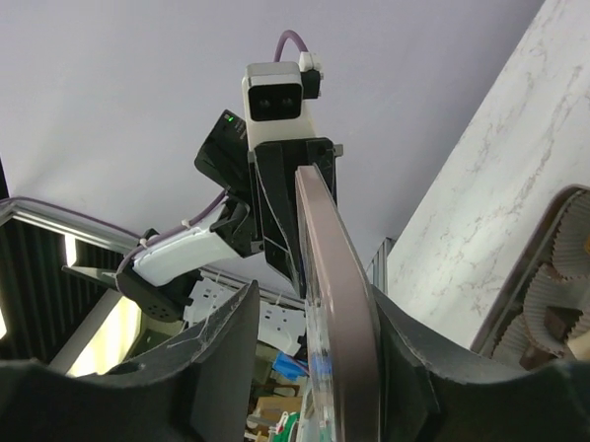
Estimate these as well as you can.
<question>Which way is the chocolate @ (559, 320) from the gripper, left or right?
A) right
B) left</question>
<answer>A)</answer>
<question>What's the approach distance from the fingertips to the chocolate @ (559, 320)?
A) 52 millimetres
B) 27 millimetres</question>
<answer>A)</answer>
